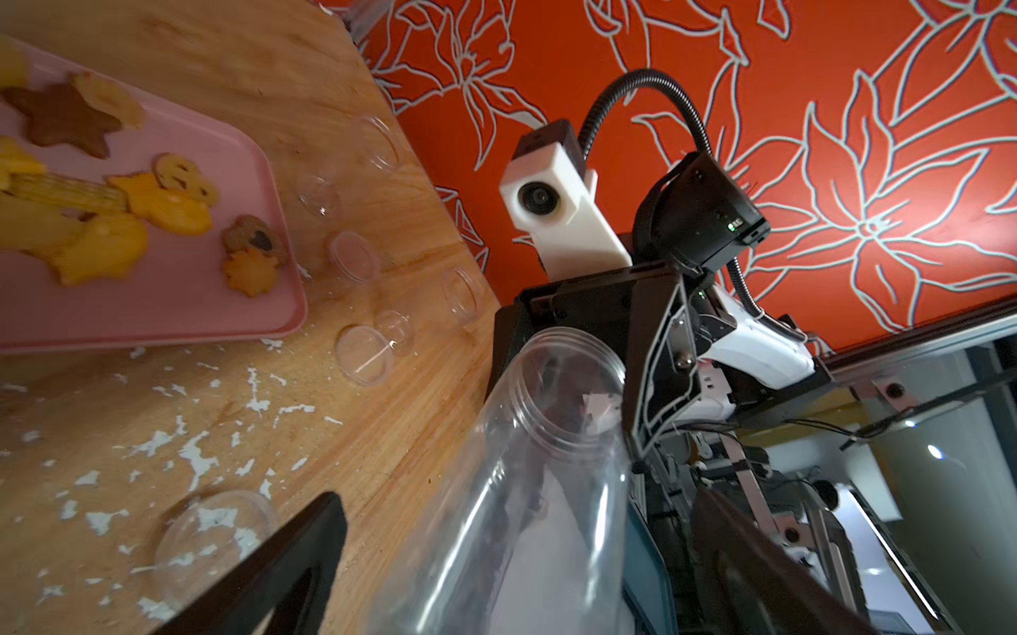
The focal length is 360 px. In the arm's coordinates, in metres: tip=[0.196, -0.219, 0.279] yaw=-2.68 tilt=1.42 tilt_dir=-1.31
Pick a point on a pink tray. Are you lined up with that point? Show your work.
Pink tray: pixel (175, 302)
Spot straight below the gripper: (133, 632)
Gap right in the picture ≈ -0.096 m (as if seen from straight overhead; perspective puts the point's pixel right of the landing spot)
Gap up in the picture ≈ 0.171 m
Picture right, in the arm's axes = (cos(yaw), sin(yaw)) = (cos(-2.68), sin(-2.68)) = (-0.895, -0.445)
Picture up, in the arm's axes = (-sin(yaw), cos(yaw)) = (0.445, -0.895)
Move = gap right * picture right + gap up * picture up = -0.096 * (-0.895, -0.445) + 0.171 * (0.445, -0.895) = (0.162, -0.110) m
Goal = tip + move = (0.196, -0.219) + (0.162, -0.110) = (0.358, -0.329) m
Distance to move = sqrt(0.162^2 + (-0.110)^2) = 0.196 m
Lined up (within 0.02 m)? 0.196 >= 0.02, so no
